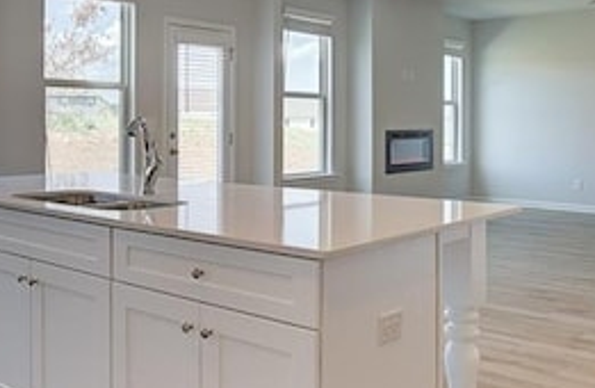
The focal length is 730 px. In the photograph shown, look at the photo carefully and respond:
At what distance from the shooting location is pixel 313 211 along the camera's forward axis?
7.97 ft

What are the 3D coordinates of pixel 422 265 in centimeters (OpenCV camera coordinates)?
(34, 20, 220)

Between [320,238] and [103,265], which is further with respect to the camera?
[103,265]

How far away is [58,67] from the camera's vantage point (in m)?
5.07

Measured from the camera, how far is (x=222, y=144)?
21.7 ft

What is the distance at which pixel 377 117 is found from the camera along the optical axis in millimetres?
8306

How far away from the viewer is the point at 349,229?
205 centimetres

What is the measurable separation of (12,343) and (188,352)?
967mm

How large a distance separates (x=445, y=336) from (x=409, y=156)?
6343 millimetres

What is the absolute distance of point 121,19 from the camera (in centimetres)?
557

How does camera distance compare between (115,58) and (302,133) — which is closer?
(115,58)

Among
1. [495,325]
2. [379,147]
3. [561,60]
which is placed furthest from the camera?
[561,60]

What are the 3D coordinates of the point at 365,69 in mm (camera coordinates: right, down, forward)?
(723, -1391, 8216)

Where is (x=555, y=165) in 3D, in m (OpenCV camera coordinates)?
(3.35, -0.42, 10.40)

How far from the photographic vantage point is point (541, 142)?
1046 centimetres

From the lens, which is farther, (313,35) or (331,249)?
(313,35)

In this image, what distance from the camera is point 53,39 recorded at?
5014 millimetres

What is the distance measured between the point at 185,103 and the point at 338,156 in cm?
247

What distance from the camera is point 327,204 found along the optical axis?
2.61m

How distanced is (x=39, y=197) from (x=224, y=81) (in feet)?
12.5

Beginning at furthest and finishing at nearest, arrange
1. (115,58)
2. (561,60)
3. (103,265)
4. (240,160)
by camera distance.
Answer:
1. (561,60)
2. (240,160)
3. (115,58)
4. (103,265)

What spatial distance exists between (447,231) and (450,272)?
31 centimetres

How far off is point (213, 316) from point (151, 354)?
295mm
